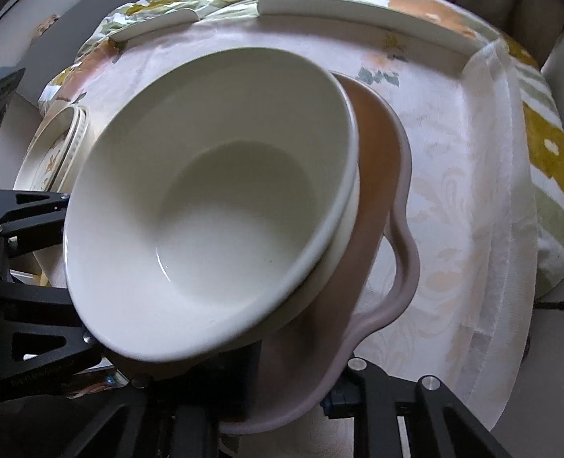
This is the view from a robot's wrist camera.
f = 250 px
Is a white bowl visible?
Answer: Yep.
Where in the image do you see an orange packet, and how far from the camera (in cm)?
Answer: I'd need a view that shows the orange packet, and this one doesn't.
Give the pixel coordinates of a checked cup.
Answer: I can't spot any checked cup.
